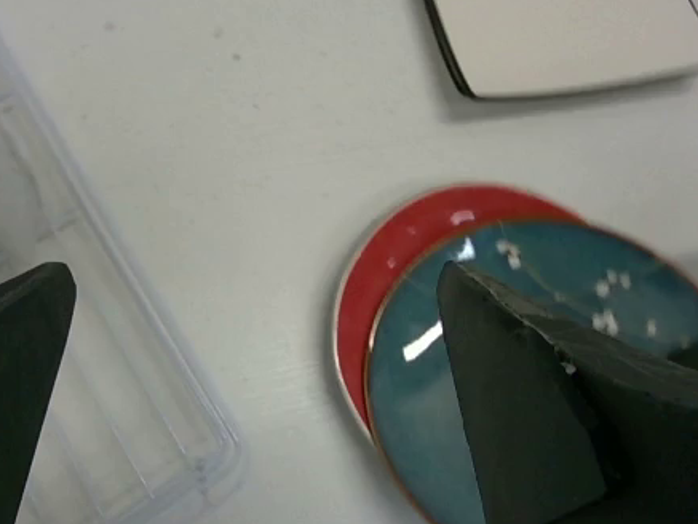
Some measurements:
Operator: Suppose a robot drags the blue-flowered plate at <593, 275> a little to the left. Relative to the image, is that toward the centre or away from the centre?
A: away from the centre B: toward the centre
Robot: B
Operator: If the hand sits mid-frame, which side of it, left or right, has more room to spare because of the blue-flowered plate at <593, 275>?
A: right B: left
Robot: B
